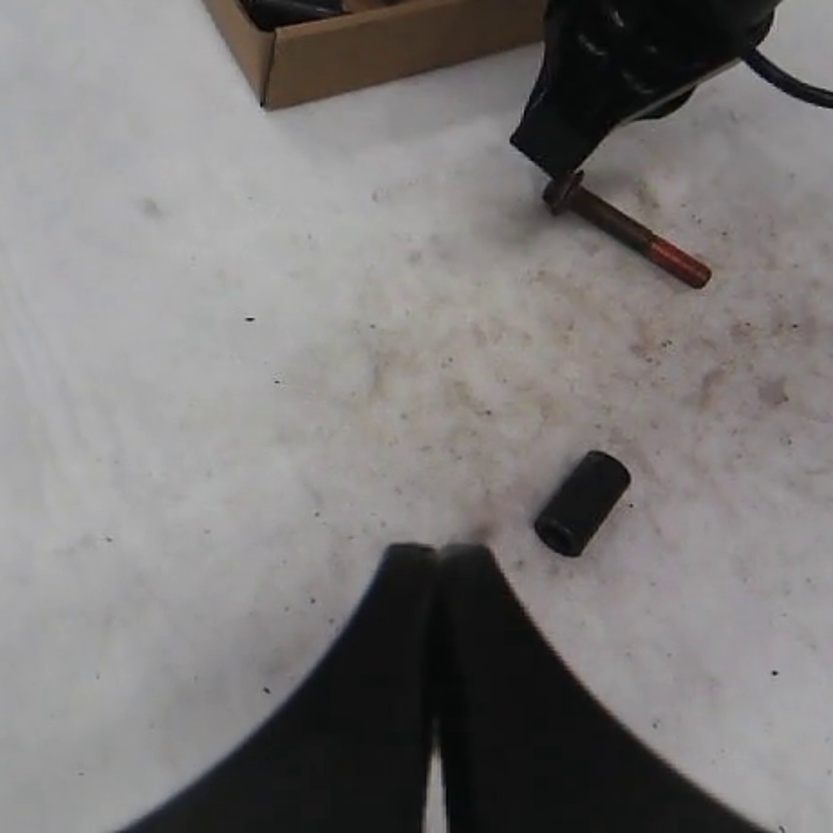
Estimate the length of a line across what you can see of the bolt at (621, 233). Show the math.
Physical span ≈ 7.3 cm
Endpoints: (551, 181), (696, 288)
Apparent span = √((696 - 551)² + (288 - 181)²) = 180 px
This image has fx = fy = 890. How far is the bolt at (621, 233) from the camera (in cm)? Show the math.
Depth = focal length · physical span / apparent span = 890 · 7.3 / 180 = 36.1 cm
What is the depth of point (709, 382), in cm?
34.3
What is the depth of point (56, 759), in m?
0.239
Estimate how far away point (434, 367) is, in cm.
31.7
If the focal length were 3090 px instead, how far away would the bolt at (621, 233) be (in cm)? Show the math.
Depth = focal length · physical span / apparent span = 3090 · 7.3 / 180 = 125.3 cm
